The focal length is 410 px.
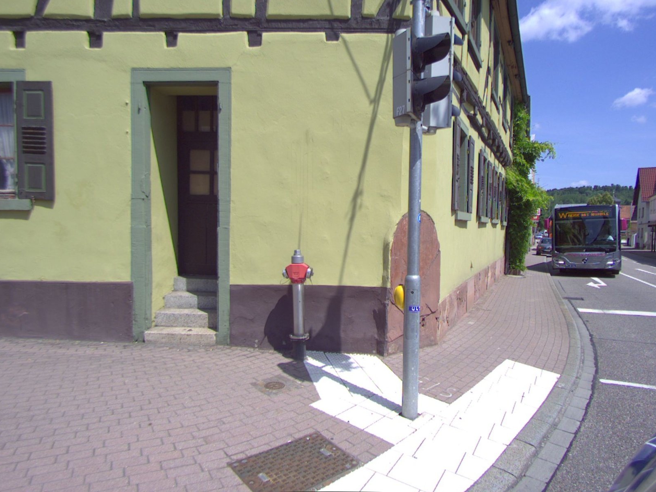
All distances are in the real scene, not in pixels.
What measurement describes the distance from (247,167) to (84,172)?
2.03m

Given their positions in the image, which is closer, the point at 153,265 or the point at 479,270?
the point at 153,265

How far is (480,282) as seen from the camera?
30.2 ft

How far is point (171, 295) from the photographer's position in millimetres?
5555

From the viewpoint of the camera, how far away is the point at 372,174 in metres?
4.88

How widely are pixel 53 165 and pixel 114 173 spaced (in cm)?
74

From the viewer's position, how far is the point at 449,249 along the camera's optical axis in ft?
20.0

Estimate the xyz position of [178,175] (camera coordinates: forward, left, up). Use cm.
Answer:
(598, 219, 100)

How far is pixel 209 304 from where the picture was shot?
5530 millimetres

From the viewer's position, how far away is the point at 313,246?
4942mm

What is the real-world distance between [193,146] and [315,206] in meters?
2.34

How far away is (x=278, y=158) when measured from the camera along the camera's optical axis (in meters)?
4.90

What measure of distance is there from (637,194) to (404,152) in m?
76.1

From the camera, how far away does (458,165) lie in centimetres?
622

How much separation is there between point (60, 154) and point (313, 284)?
3.49 meters

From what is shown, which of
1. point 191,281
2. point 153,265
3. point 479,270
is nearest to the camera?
point 153,265

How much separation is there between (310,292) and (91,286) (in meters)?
2.70

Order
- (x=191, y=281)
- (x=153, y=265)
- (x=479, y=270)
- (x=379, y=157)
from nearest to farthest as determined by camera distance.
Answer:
(x=379, y=157) < (x=153, y=265) < (x=191, y=281) < (x=479, y=270)

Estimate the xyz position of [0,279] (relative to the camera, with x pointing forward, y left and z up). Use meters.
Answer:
(5.08, 4.06, -0.40)

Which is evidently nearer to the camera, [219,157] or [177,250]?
[219,157]

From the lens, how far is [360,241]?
4.91 meters

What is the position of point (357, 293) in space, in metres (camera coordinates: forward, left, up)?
(4.91, -0.36, -0.55)

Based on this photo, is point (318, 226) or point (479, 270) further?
point (479, 270)
